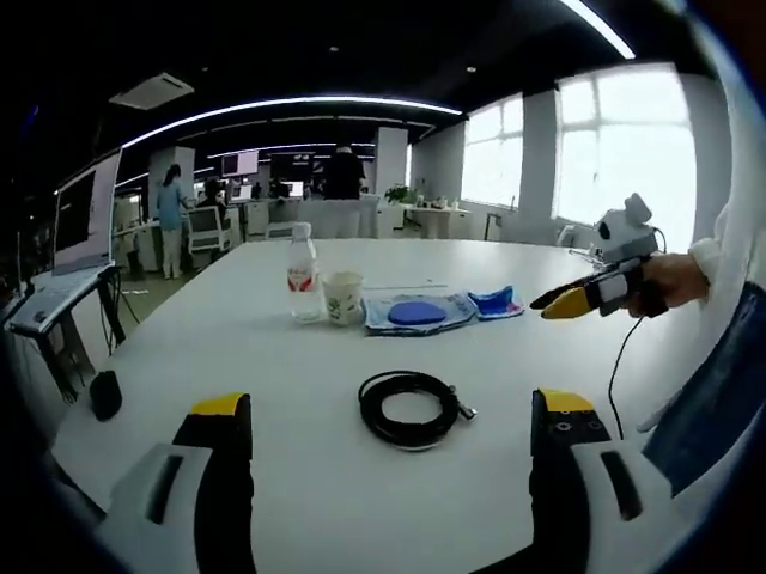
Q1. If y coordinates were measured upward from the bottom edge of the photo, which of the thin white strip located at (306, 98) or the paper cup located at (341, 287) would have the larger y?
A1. the thin white strip

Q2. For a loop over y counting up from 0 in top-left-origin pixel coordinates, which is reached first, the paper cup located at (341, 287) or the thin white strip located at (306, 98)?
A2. the thin white strip

